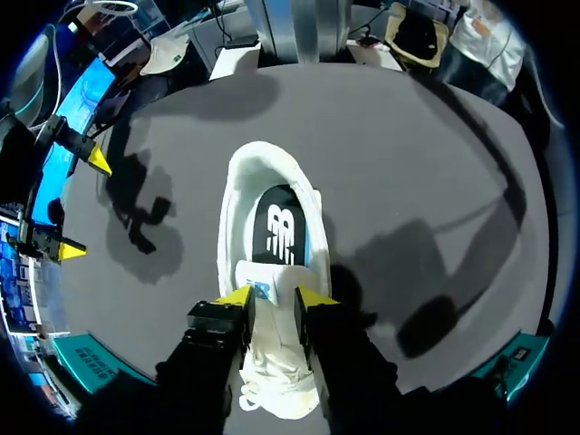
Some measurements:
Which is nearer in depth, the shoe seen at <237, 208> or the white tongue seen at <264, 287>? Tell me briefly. The white tongue is nearer.
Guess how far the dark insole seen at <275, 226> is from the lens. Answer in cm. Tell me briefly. It's roughly 18.1 cm from the lens.
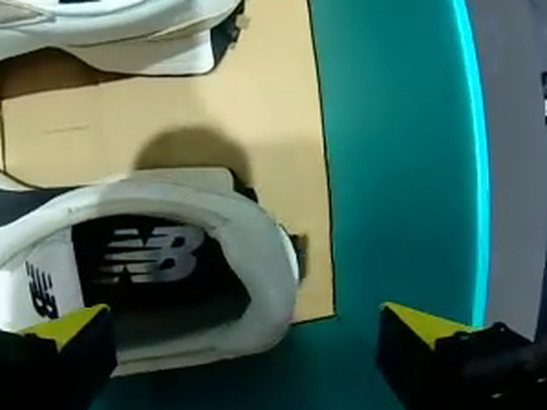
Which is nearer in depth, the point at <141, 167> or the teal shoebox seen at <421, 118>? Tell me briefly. The teal shoebox seen at <421, 118> is nearer.
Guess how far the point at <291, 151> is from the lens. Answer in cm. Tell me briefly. It's roughly 24.9 cm from the lens.
